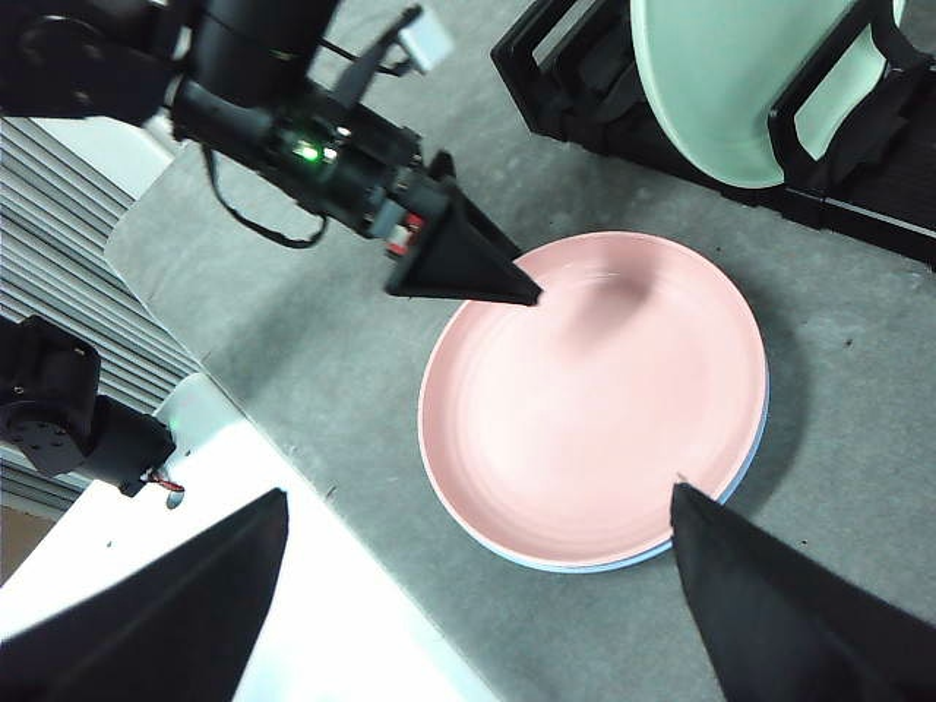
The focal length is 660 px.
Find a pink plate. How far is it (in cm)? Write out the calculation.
Location: (600, 411)
Endpoints: (453, 518), (736, 286)
Span in pixels = sqrt((736 - 453)^2 + (518 - 286)^2) = 366 px
Physical span ≈ 20.1 cm
Depth = focal length * physical span / span in pixels = 660 * 20.1 / 366 = 36.2 cm
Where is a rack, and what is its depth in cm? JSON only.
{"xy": [571, 66], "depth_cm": 46.5}
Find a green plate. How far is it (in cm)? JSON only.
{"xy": [731, 75], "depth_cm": 36.5}
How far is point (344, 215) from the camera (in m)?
0.33
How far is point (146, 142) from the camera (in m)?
1.41
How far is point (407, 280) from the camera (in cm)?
33.8
